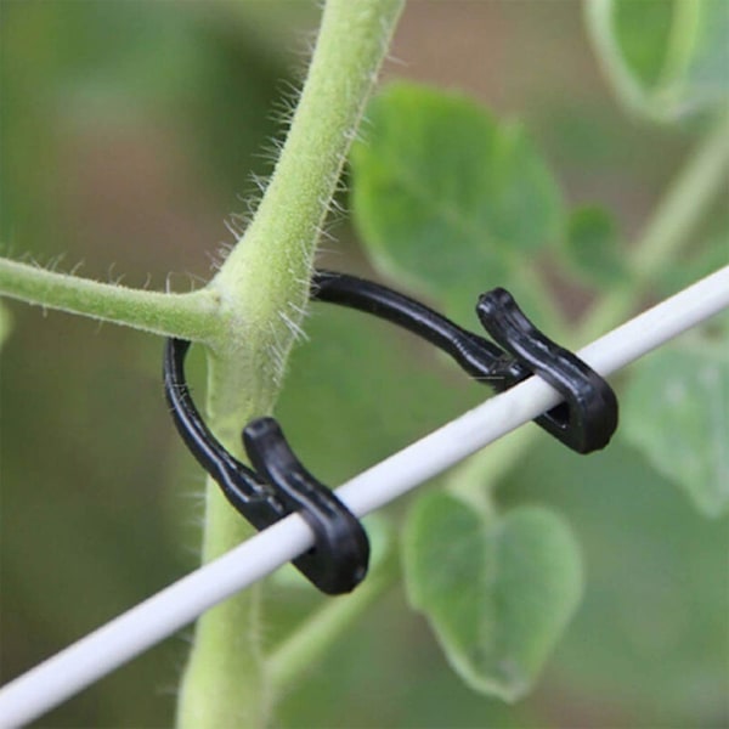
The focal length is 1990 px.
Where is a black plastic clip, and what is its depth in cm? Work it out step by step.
Location: (467, 348)
Endpoints: (215, 479), (572, 355)
Apparent size = sqrt((572 - 215)**2 + (479 - 355)**2) = 378 px
True size ~ 3.0 cm
Distance from the camera = focal length * true size / apparent size = 1990 * 3.0 / 378 = 15.8 cm
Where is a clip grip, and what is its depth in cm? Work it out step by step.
Location: (271, 485)
Endpoints: (164, 354), (363, 577)
Apparent size = sqrt((363 - 164)**2 + (577 - 354)**2) = 299 px
True size ~ 2.3 cm
Distance from the camera = focal length * true size / apparent size = 1990 * 2.3 / 299 = 15.3 cm
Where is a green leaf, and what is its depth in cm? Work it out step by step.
Location: (451, 196)
Endpoints: (373, 101), (531, 293)
Apparent size = sqrt((531 - 373)**2 + (293 - 101)**2) = 249 px
True size ~ 3.0 cm
Distance from the camera = focal length * true size / apparent size = 1990 * 3.0 / 249 = 24.0 cm
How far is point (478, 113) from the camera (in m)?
0.236
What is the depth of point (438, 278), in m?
0.239
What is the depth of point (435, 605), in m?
0.200
